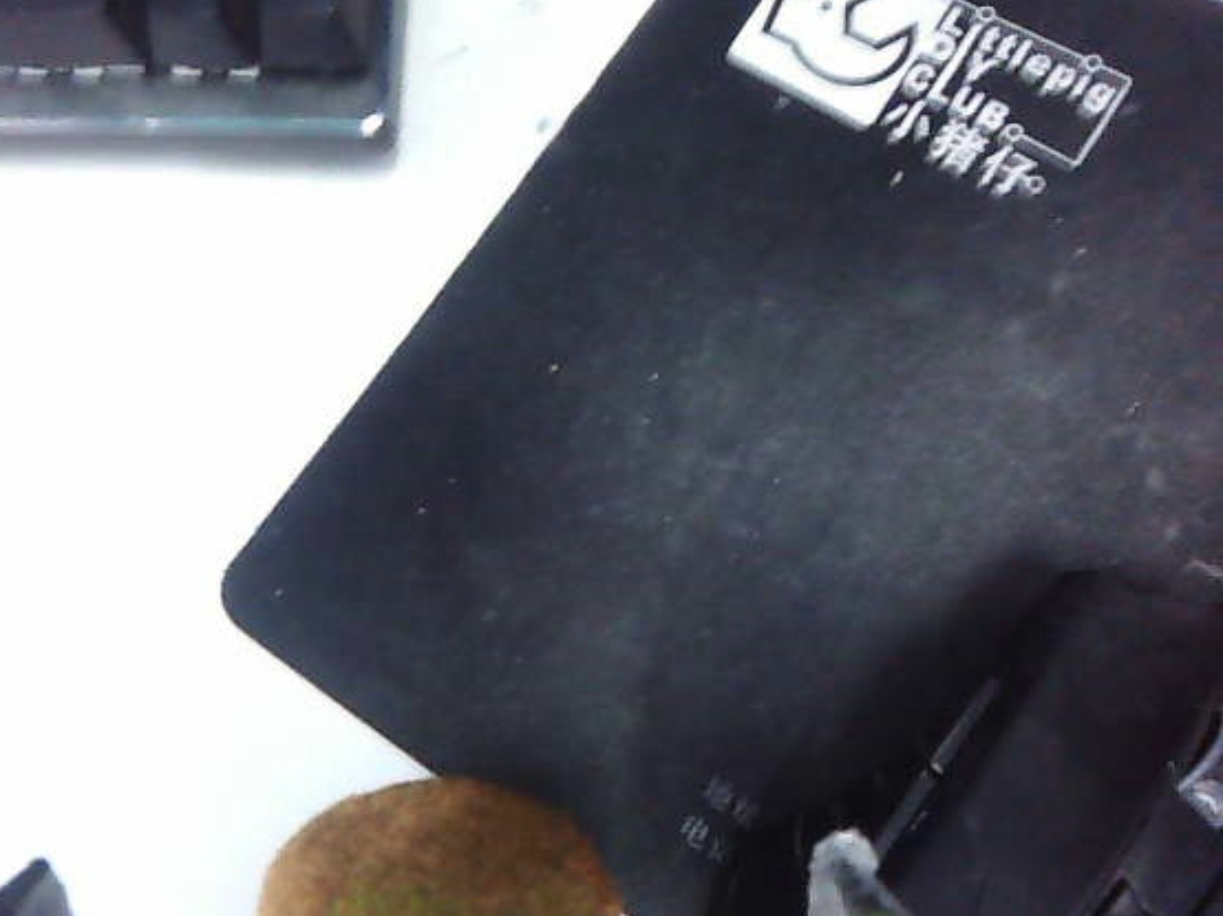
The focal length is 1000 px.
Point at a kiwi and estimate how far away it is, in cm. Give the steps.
Position in the image: (433, 897)
Edge pixels: (261, 893), (617, 893)
Size in the image = 617 − 261 = 356 px
Real size ≈ 5.2 cm
Depth = focal length × real size ÷ size in the image = 1000 × 5.2 ÷ 356 = 14.6 cm
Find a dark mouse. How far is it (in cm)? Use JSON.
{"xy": [1071, 833], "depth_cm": 14.5}
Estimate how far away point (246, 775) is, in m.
0.186
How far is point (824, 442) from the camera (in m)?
0.193
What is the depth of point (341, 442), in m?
0.198
